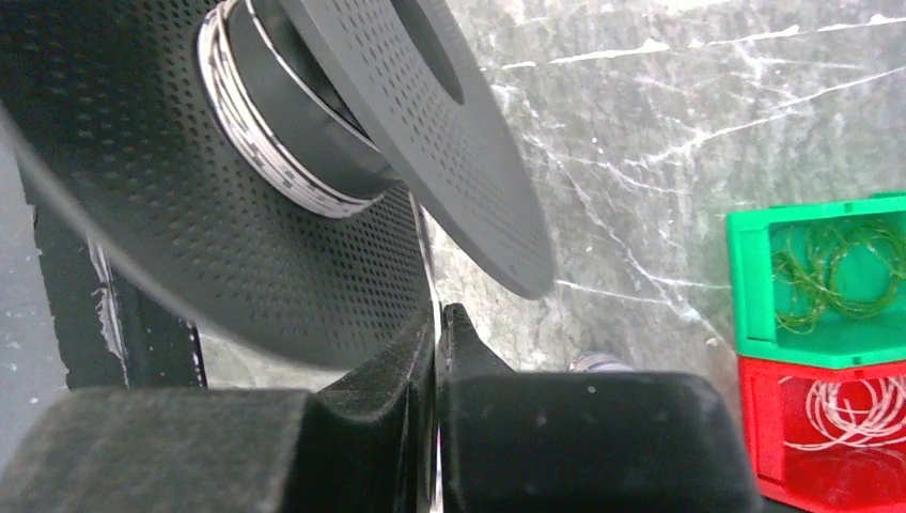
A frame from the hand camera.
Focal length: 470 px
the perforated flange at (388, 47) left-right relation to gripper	left
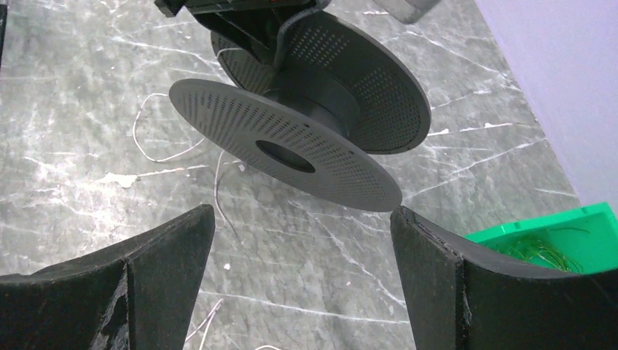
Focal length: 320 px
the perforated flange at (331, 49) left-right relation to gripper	right
